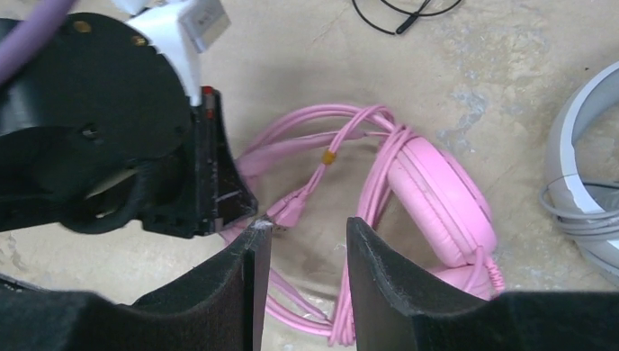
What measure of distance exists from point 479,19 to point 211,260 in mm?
341

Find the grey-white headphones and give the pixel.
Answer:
[607, 88]

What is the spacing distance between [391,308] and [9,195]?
16.4 centimetres

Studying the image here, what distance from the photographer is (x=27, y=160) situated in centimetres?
14.5

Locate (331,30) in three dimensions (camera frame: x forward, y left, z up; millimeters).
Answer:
(363, -20, 134)

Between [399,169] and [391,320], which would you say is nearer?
[391,320]

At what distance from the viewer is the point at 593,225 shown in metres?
0.268

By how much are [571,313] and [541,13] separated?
385 mm

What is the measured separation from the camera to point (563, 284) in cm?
32.5

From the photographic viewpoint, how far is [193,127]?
0.788 ft

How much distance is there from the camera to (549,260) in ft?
1.074

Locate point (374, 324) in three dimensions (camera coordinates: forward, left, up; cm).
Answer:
(8.1, -1.4, -3.1)

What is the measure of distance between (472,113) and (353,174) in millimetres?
117

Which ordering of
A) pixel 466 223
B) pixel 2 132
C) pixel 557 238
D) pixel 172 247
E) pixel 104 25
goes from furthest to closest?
1. pixel 172 247
2. pixel 557 238
3. pixel 466 223
4. pixel 104 25
5. pixel 2 132

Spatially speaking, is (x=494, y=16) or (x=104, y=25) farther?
(x=494, y=16)

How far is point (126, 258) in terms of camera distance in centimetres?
38.4

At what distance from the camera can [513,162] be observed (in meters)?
0.335

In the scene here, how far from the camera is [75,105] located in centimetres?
13.7
